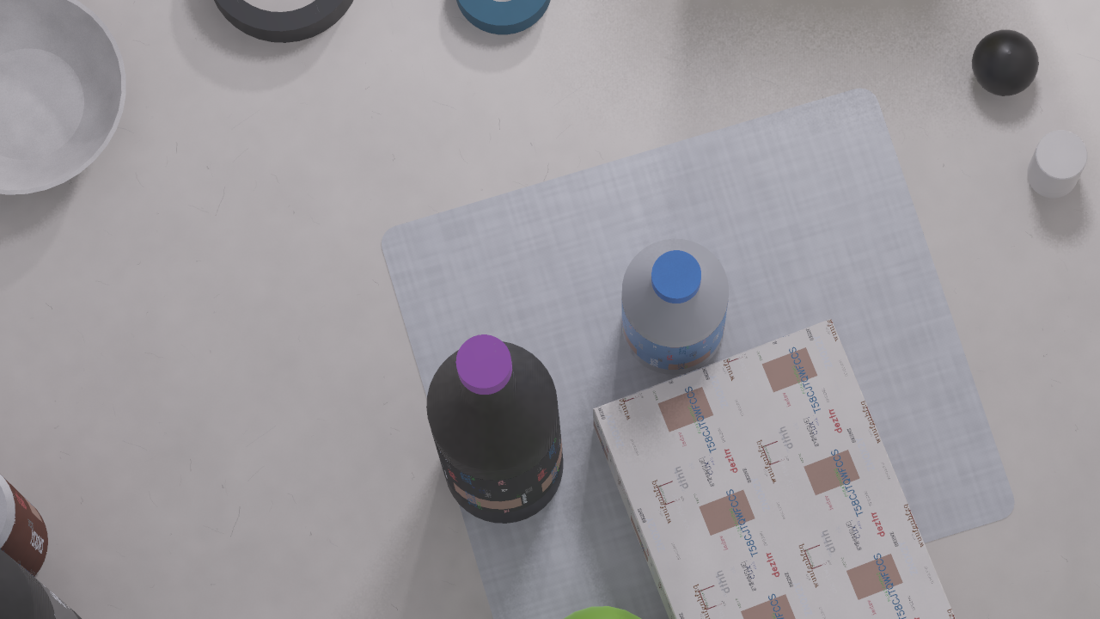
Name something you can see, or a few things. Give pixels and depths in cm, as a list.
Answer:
- ball (1005, 63): 204.4 cm

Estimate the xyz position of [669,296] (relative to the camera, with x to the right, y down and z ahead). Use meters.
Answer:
(0.072, -0.008, 1.919)

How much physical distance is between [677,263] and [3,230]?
458mm

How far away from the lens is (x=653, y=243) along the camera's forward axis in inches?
77.48

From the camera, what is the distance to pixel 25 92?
209.3 cm

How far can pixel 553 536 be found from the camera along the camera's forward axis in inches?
79.56

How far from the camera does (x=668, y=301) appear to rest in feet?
6.329

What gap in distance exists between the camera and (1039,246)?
2.058 m

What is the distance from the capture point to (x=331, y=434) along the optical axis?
2.040 m

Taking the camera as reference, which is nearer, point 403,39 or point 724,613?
point 724,613

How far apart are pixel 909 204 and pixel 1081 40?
0.159 metres

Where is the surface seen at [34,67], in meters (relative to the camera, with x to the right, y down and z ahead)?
(-0.337, -0.158, 2.097)

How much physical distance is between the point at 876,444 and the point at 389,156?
37.3cm

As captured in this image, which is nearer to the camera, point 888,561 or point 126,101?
point 888,561

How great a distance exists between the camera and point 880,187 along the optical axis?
6.788 feet

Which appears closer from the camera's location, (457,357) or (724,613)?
(457,357)

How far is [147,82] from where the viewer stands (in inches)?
82.57

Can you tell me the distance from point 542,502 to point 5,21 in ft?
1.561
